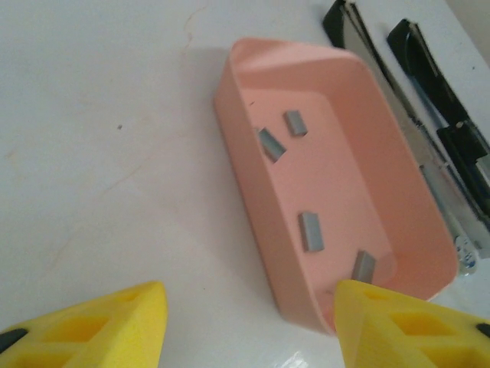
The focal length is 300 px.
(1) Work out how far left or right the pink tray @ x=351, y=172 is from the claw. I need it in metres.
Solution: Right by 0.08 m
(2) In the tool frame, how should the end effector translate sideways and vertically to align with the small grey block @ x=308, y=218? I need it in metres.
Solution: Right by 0.04 m, down by 0.04 m
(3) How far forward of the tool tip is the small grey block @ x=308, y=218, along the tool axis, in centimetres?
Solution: Roughly 10 cm
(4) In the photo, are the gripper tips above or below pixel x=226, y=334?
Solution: Above
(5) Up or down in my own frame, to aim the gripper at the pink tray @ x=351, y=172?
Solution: Down
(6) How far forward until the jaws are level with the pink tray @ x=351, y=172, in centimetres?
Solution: Roughly 16 cm
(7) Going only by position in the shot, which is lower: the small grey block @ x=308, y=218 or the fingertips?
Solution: The fingertips
